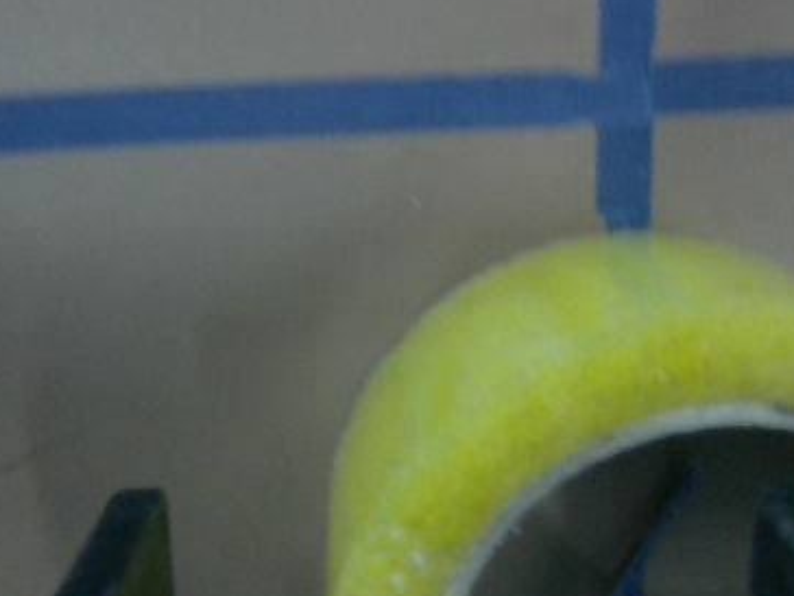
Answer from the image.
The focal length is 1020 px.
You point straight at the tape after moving 0.6 in to the right and 1.3 in up.
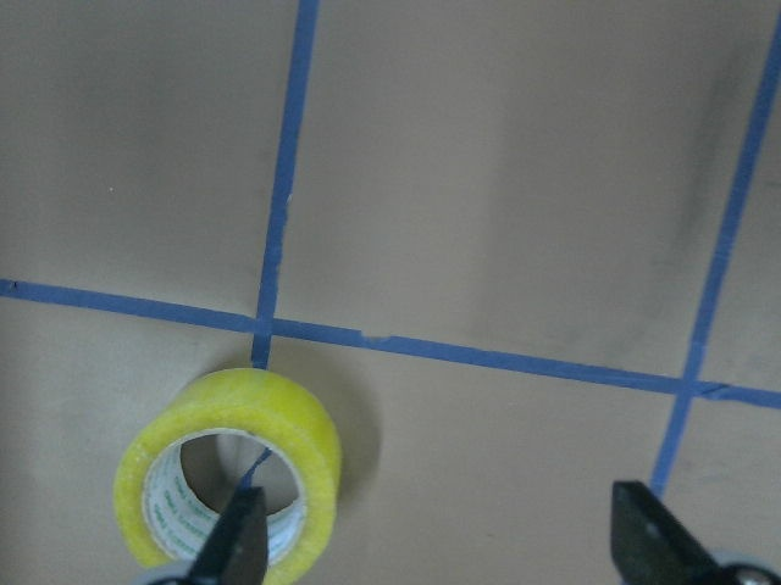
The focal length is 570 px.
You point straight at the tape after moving 5.2 in to the left and 2.9 in down.
